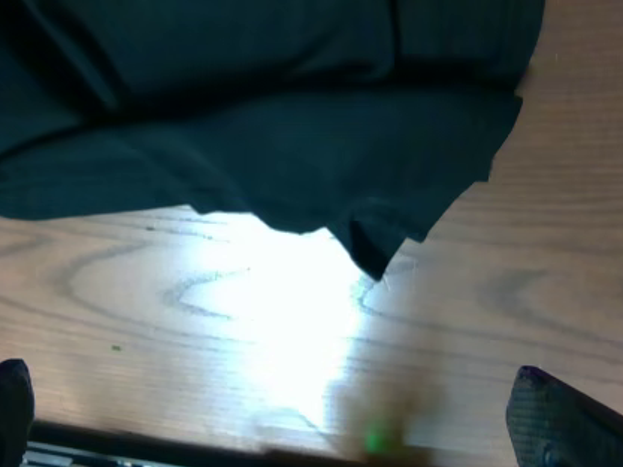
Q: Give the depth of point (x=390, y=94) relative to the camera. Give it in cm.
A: about 26.7 centimeters
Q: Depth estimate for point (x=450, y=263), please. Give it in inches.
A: about 12.9 inches
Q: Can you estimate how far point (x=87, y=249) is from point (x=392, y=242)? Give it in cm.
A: about 23.0 centimeters
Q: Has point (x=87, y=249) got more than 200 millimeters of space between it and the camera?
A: yes
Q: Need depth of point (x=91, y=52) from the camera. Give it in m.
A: about 0.290 meters
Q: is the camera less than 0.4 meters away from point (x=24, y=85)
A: yes
